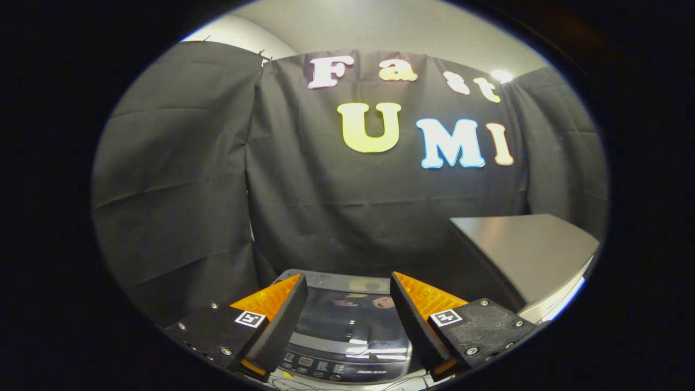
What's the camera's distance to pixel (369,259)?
87.0 cm

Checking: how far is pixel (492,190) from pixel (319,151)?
94.5 cm

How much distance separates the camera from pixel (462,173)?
77.9 cm

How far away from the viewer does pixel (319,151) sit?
79.0 cm

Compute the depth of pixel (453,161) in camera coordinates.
78.0 cm

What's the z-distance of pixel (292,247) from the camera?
80.9 cm

